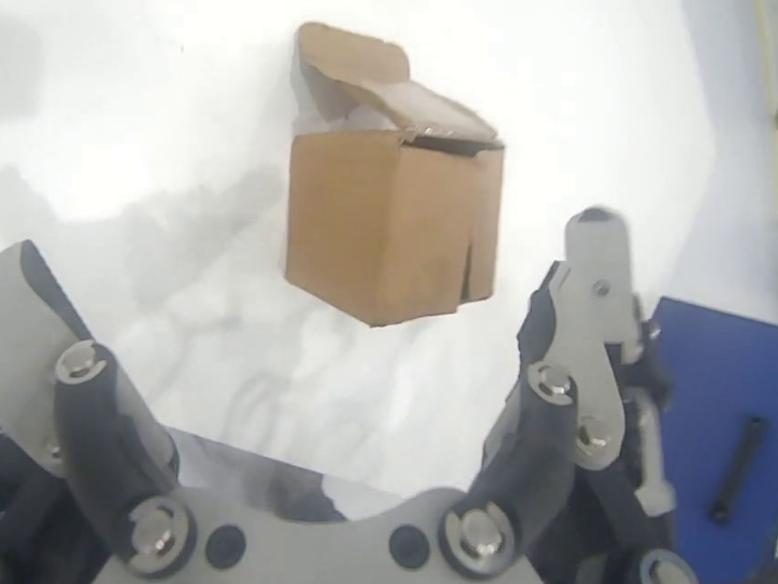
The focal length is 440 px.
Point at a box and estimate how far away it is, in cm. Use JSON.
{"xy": [393, 214], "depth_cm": 18.8}
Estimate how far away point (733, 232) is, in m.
2.77
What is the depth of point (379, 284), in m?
0.19
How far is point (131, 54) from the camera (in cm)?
18.8
